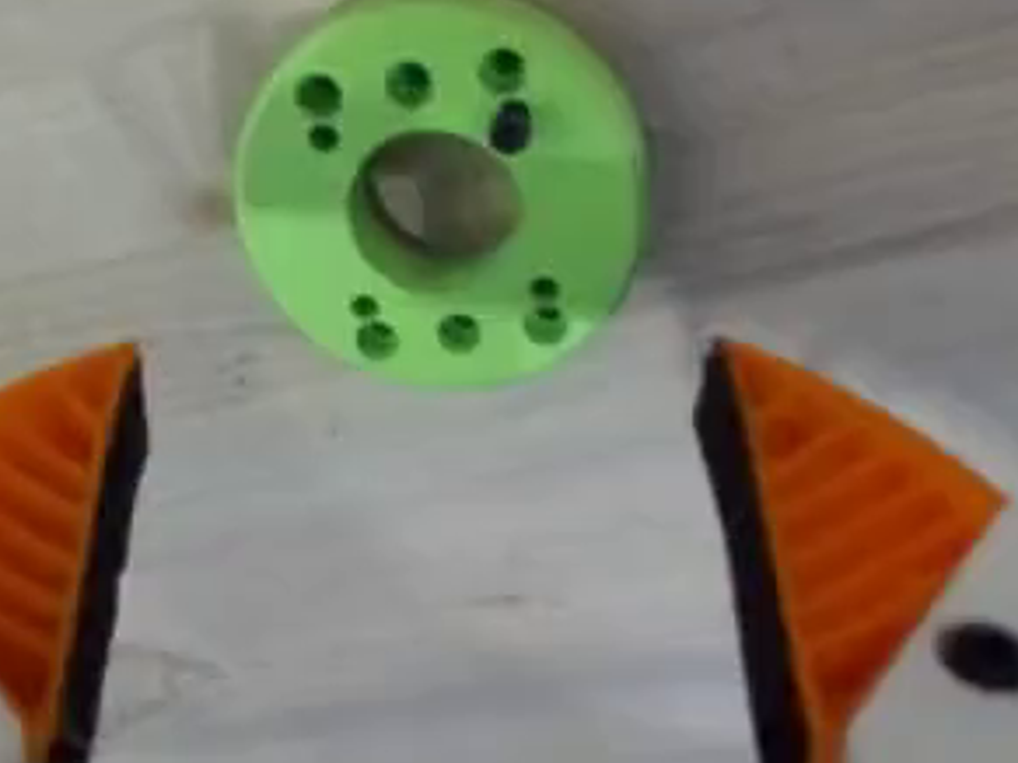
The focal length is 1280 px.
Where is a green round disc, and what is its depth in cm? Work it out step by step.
Pixel: (442, 166)
Edge pixels: (236, 187), (645, 187)
Size in pixels = 645 - 236 = 409 px
Real size ≈ 8.6 cm
Distance from the camera = focal length · real size / size in pixels = 1280 · 8.6 / 409 = 26.9 cm
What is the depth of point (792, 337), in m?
0.291
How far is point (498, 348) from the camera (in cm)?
28.2
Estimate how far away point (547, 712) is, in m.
0.358
